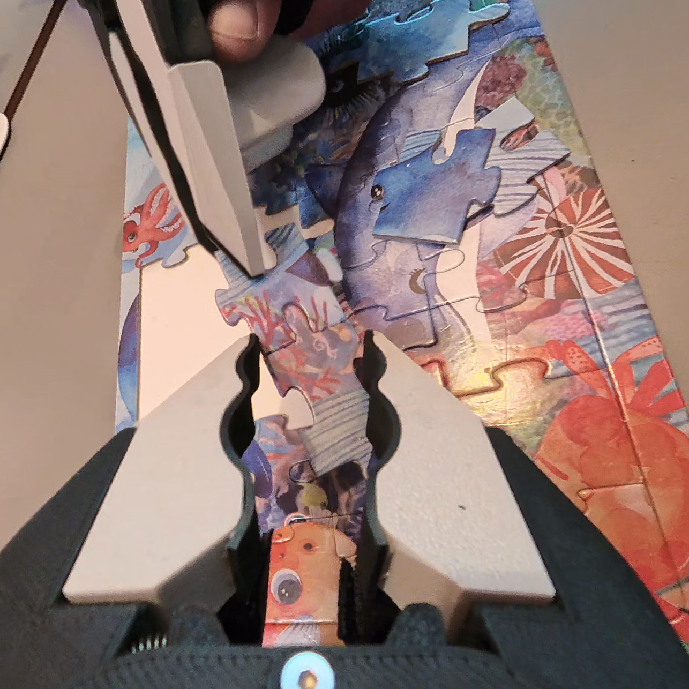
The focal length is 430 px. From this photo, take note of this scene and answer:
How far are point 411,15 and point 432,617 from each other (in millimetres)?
247

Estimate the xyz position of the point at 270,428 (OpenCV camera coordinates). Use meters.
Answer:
(-0.031, 0.035, 0.170)

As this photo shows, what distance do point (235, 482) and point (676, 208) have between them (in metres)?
0.158

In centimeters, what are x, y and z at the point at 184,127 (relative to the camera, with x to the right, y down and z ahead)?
(-5.0, -6.5, 13.5)

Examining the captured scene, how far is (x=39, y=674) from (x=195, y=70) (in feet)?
0.472

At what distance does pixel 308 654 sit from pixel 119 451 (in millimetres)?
55

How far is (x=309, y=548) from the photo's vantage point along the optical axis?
14.8cm

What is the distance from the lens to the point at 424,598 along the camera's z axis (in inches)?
2.51

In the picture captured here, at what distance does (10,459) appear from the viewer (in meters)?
0.216

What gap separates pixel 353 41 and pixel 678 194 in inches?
6.31

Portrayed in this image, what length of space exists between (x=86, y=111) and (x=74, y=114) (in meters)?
0.012

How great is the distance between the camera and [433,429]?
3.65 inches

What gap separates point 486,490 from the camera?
0.078m

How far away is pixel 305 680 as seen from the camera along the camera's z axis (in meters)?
0.048

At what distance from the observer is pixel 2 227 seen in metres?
0.291

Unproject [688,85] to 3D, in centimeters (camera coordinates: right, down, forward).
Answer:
(11.2, -8.3, 16.1)

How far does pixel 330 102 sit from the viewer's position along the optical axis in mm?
217

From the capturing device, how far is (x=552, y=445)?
136 millimetres
